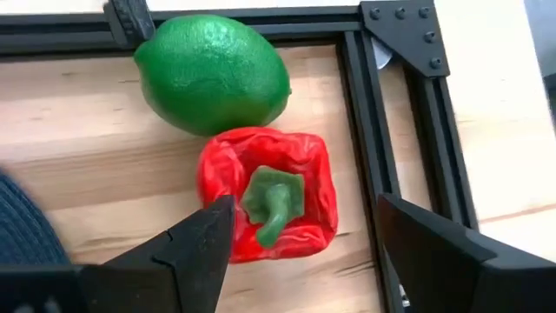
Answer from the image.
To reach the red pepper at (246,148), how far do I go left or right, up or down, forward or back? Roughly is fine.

Left 3 cm, up 1 cm, forward 3 cm.

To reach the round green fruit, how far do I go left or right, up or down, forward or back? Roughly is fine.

Left 5 cm, up 4 cm, forward 5 cm.

